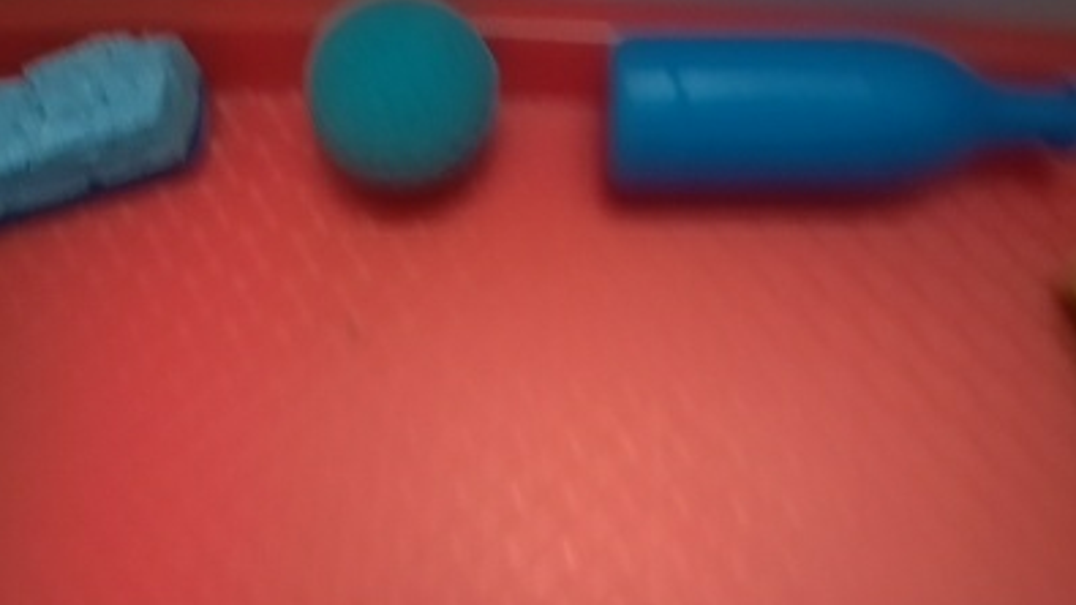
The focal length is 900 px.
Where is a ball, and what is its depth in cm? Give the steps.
Position in the image: (399, 88)
Opposite edges: (309, 92), (497, 92)
Apparent size = 497 − 309 = 188 px
Real size ≈ 4.1 cm
Distance = focal length × real size / apparent size = 900 × 4.1 / 188 = 19.6 cm
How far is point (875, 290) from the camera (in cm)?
20.2
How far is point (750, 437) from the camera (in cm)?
19.5
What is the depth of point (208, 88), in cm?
21.9
